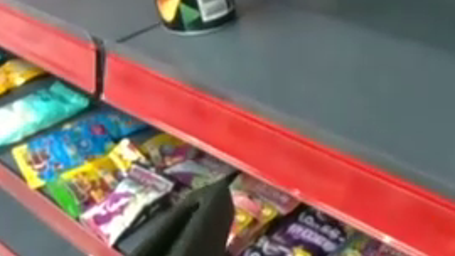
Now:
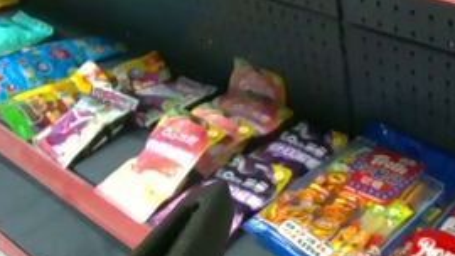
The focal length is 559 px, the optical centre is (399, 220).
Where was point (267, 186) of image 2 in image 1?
out of view
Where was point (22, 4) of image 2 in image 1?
hidden
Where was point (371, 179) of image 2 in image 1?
out of view
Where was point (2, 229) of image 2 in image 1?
out of view
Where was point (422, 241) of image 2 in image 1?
out of view
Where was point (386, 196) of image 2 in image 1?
out of view
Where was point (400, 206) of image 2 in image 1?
out of view
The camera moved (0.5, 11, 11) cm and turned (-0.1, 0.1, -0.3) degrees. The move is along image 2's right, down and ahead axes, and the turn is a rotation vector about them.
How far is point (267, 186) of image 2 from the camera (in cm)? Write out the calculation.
In image 1: out of view, so can't triangulate
Depth by eye: about 70.1 cm
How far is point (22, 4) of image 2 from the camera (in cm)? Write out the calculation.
In image 1: hidden, so can't triangulate
Depth by eye: about 119.5 cm
